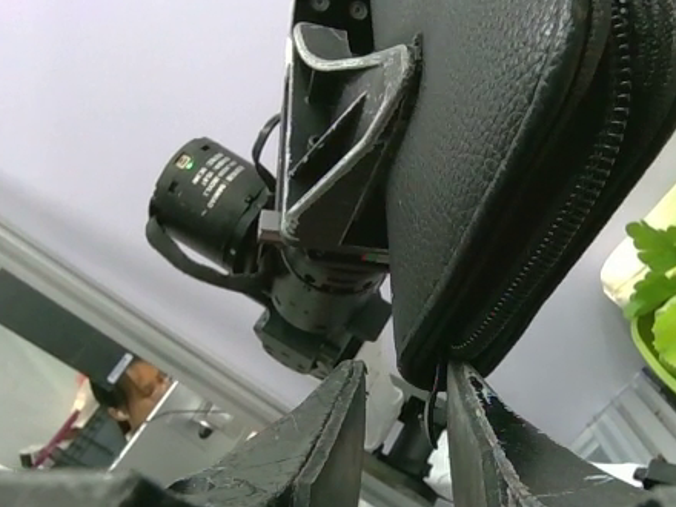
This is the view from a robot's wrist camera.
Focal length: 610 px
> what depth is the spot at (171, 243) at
33.1 centimeters
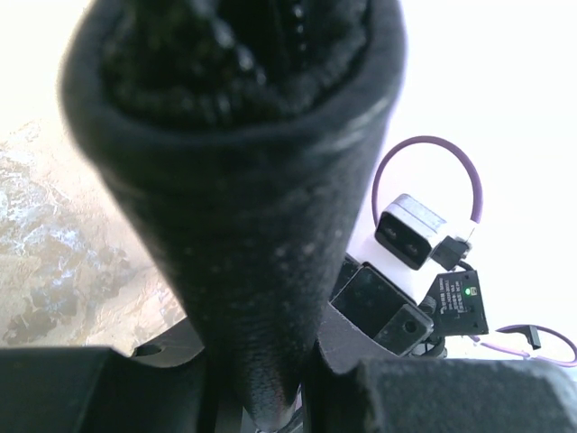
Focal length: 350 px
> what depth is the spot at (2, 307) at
24.6 centimeters
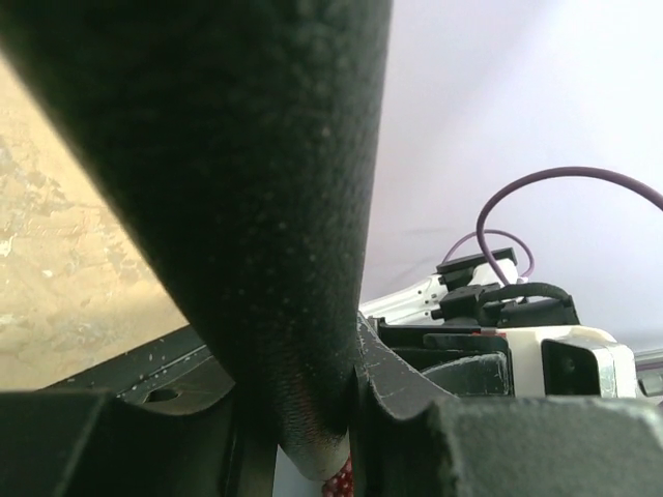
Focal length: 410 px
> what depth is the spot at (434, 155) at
81.8 centimeters
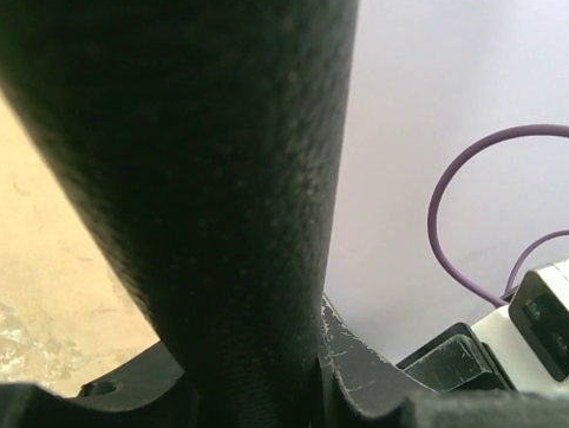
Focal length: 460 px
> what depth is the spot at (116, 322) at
59.7 centimeters
